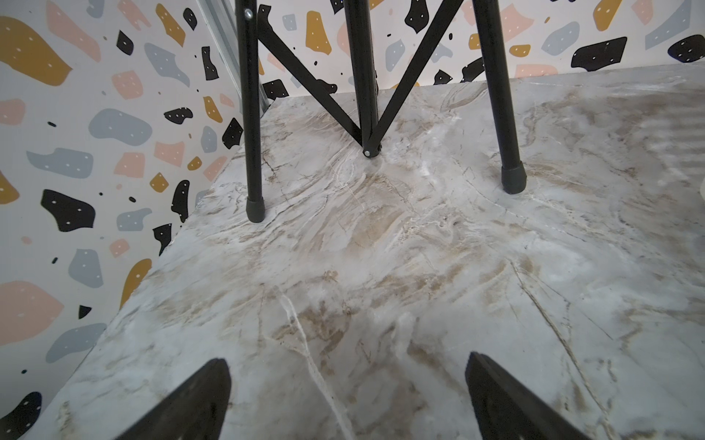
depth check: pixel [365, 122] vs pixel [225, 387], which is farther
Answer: pixel [365, 122]
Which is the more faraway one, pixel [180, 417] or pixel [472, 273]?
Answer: pixel [472, 273]
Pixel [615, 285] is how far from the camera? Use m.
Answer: approx. 0.160 m
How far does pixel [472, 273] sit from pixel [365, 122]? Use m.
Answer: approx. 0.162 m
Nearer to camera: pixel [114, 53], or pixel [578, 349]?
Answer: pixel [578, 349]
